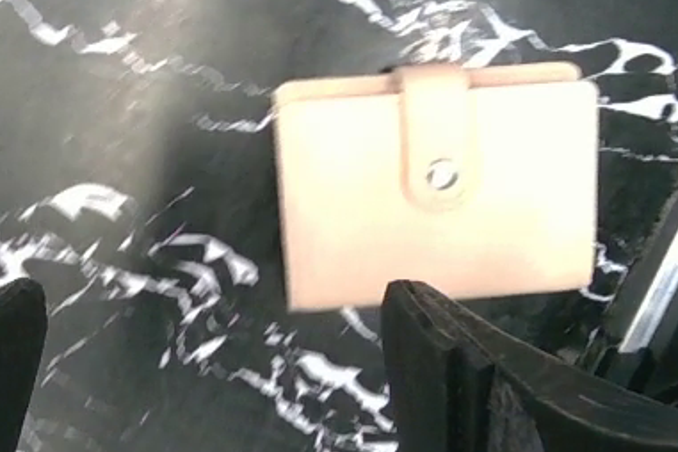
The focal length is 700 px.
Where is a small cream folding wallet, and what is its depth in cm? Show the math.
Position in the image: (445, 177)
Endpoints: (280, 193), (595, 171)
Span in the image = sqrt((595 - 280)**2 + (193 - 171)**2) = 316 px
Physical span ~ 10.5 cm
Distance from the camera = focal length * physical span / span in the image = 700 * 10.5 / 316 = 23.3 cm
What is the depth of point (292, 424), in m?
0.267
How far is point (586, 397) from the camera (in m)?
0.081
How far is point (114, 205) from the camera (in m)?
0.251
